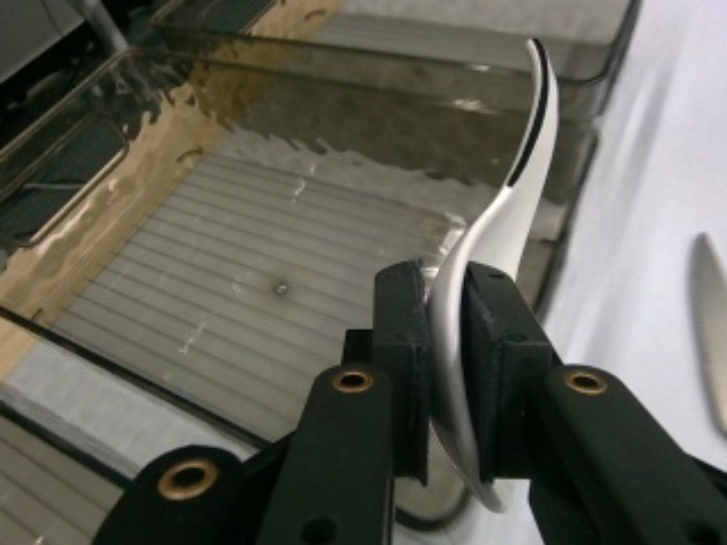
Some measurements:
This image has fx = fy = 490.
(1) Any idea how far pixel (x=694, y=307) is from the spoon seen at (x=494, y=228), in millimetres? Reply in plain English.
Solution: From pixel (x=694, y=307) to the spoon seen at (x=494, y=228) it is 148 mm.
(2) Check whether the distance from the camera to the ribbed bin floor seen at (x=210, y=296) exceeds 100 mm. (Y/N)
Solution: Y
(3) Which of the spoon seen at (x=494, y=228) and pixel (x=628, y=200) is the camera farther from? Reply in plain English.
Solution: Between the spoon seen at (x=494, y=228) and pixel (x=628, y=200), the more distant from the lens is pixel (x=628, y=200).
